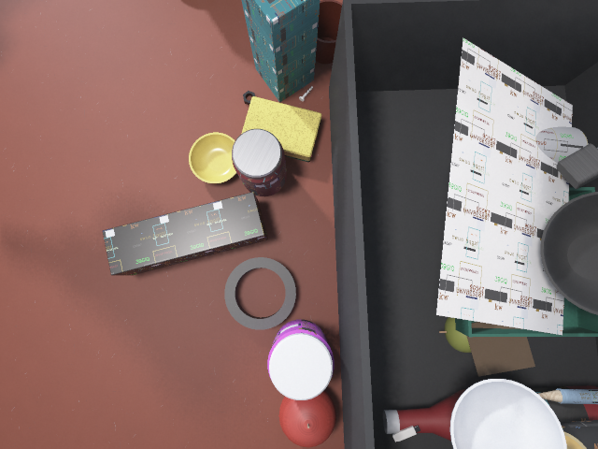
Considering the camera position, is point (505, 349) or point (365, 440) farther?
point (505, 349)

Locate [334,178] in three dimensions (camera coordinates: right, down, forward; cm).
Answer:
(5.5, -7.2, 62.1)

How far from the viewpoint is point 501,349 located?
54.2 cm

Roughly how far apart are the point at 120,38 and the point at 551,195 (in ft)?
2.290

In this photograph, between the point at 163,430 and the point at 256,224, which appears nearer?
the point at 256,224

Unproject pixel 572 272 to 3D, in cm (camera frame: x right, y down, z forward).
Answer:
(32.5, 5.7, 47.5)

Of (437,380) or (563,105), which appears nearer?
(563,105)

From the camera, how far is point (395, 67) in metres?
0.587

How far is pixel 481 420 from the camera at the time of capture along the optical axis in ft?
1.490

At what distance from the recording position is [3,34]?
2.219 ft

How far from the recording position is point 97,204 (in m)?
0.639

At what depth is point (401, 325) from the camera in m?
0.613

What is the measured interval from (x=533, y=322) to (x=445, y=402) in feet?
0.605

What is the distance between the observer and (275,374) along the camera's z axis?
18.43 inches

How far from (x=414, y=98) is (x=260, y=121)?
10.15 inches

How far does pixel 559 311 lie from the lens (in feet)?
1.565

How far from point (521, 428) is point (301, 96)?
54.3 centimetres
